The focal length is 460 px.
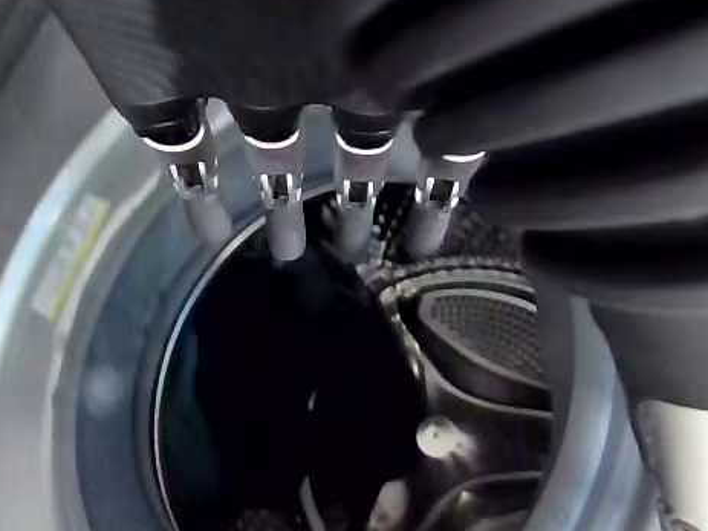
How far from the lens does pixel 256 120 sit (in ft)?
0.358

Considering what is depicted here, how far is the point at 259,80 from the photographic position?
0.081 m

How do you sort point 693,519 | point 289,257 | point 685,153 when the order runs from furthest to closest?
point 289,257 > point 693,519 > point 685,153

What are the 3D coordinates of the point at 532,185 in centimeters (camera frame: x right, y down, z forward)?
(2.6, -1.2, 6.8)

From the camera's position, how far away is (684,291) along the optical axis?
6.2cm

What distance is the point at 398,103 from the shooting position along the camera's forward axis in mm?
74

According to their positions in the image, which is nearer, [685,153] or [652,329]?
[685,153]

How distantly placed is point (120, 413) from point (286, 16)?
35.4 centimetres

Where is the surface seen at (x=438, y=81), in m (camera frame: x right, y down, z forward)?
(0.012, -0.025, 0.065)

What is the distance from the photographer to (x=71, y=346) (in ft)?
0.987

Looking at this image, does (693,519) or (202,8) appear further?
(693,519)

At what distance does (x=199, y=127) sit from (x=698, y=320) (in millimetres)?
110

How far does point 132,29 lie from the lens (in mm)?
75

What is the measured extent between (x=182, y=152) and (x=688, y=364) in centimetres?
12.0

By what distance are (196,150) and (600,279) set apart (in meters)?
0.101

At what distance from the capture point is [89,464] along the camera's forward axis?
0.945 feet

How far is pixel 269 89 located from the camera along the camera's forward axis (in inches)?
3.25
